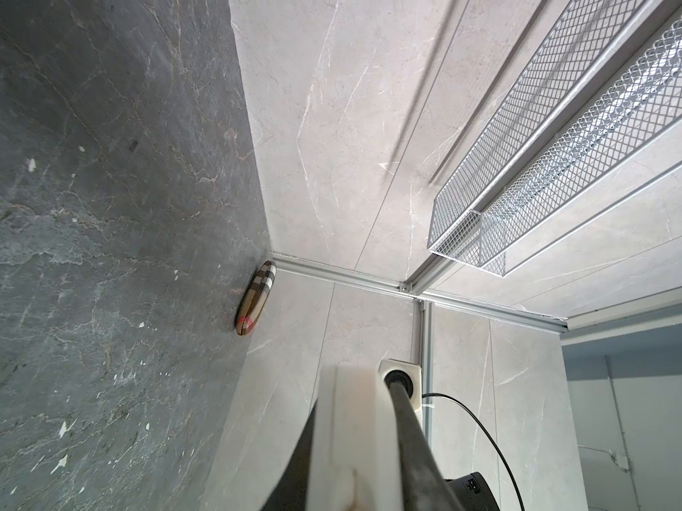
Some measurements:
When the spot at column 26, row 404 and the spot at column 278, row 172 are compared by distance to the camera, the closer is the spot at column 26, row 404.
Measured from the camera, the closer of the spot at column 446, row 93 and the spot at column 69, row 37 is the spot at column 69, row 37.
In this image, the depth of the spot at column 63, row 176 is roughly 16cm.
From where the picture was taken, the spot at column 258, row 84 is about 38cm away.
From the lens, the spot at column 226, row 491 is about 67cm away.
The spot at column 63, row 176 lies at a distance from the spot at column 258, row 84 of about 28cm.
